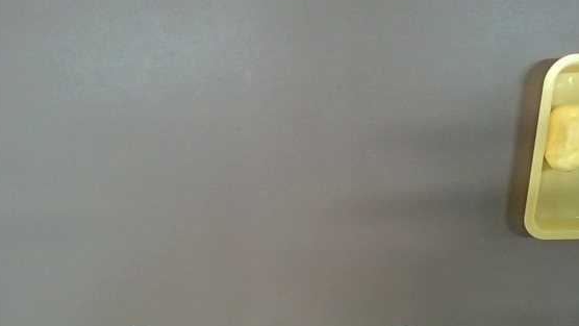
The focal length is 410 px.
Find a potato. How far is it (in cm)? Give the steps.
Location: (571, 142)
Endpoints: (567, 170), (577, 104)
Span in pixels = √((577 - 567)² + (170 - 104)²) = 67 px
Actual span ≈ 8.8 cm
Distance from the camera = focal length · actual span / span in pixels = 410 · 8.8 / 67 = 53.9 cm
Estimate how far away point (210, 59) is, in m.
0.559
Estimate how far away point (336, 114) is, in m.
0.575
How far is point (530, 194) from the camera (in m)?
0.582
